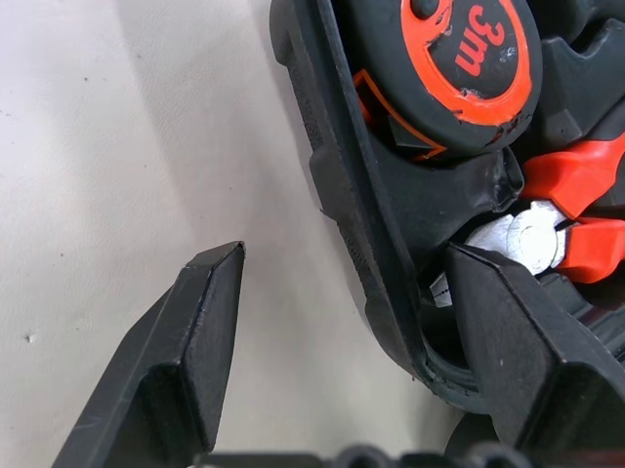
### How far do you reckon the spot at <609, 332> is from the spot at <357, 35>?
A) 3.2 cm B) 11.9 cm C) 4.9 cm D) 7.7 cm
B) 11.9 cm

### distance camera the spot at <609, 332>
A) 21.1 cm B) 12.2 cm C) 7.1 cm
B) 12.2 cm

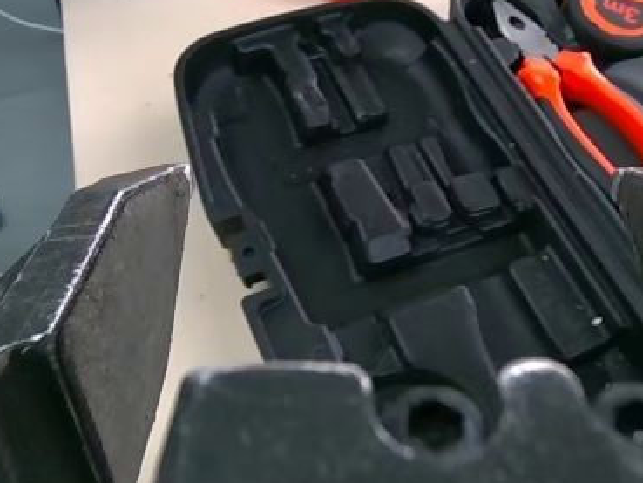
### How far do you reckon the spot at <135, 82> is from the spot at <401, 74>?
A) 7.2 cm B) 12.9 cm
B) 12.9 cm

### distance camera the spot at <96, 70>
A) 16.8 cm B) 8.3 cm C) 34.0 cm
C) 34.0 cm

